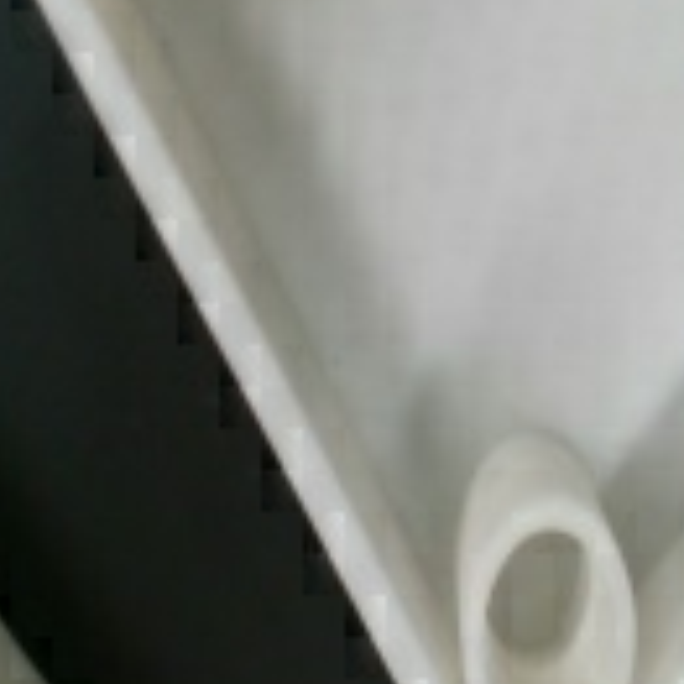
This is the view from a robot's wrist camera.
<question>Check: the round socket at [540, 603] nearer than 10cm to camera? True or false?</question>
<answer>False.</answer>
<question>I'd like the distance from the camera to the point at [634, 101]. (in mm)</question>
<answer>162mm.</answer>
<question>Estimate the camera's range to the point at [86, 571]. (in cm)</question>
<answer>18.2cm.</answer>
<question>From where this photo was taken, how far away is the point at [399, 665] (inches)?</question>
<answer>5.8in.</answer>
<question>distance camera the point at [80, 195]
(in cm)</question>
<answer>17.2cm.</answer>
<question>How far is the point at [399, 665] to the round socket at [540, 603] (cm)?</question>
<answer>4.6cm.</answer>
